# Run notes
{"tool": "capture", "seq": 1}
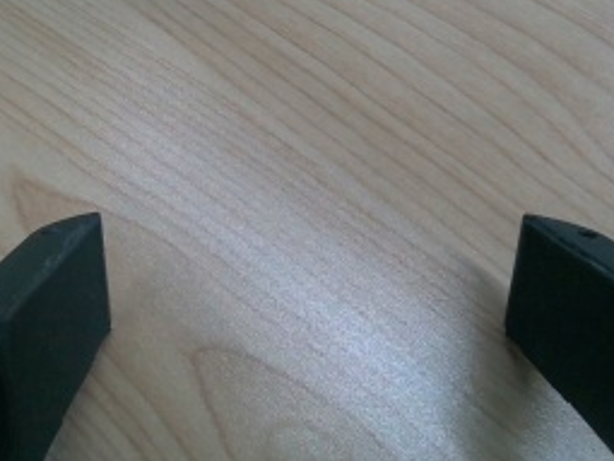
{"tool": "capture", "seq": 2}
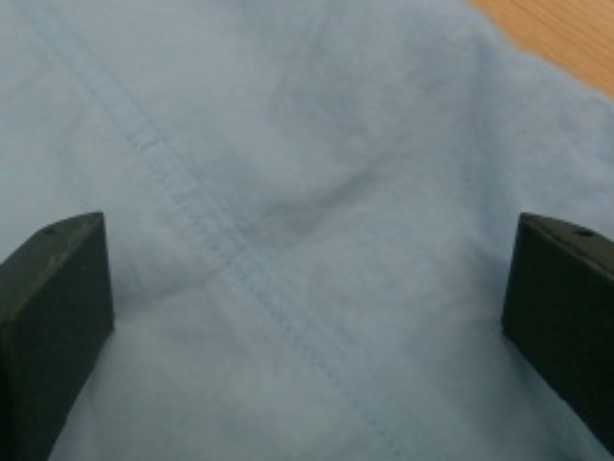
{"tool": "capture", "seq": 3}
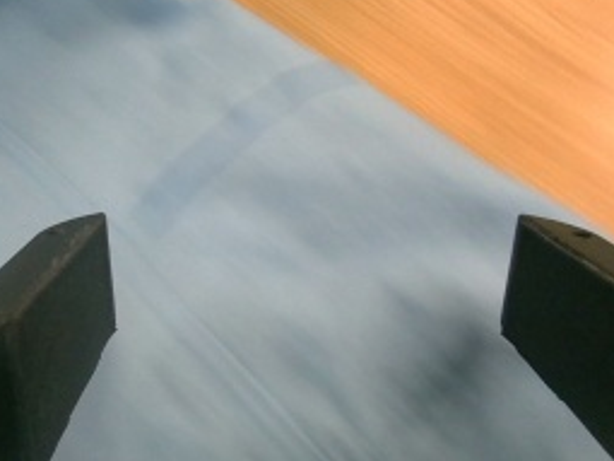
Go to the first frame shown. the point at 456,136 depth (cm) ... 12.7
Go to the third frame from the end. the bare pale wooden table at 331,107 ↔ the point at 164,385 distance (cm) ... 7.4
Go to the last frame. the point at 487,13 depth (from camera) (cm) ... 19.4
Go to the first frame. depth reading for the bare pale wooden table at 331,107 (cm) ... 12.8
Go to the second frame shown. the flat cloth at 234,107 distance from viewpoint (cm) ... 12.3
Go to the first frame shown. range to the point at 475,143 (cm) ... 12.6
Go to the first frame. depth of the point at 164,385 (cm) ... 9.5
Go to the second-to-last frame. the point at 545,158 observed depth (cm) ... 12.3
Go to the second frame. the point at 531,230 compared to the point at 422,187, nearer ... point at 531,230
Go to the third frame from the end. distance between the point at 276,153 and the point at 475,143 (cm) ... 4.7
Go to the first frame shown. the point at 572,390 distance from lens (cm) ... 8.0
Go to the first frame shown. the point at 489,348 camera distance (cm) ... 10.4
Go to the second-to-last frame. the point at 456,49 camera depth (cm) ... 13.4
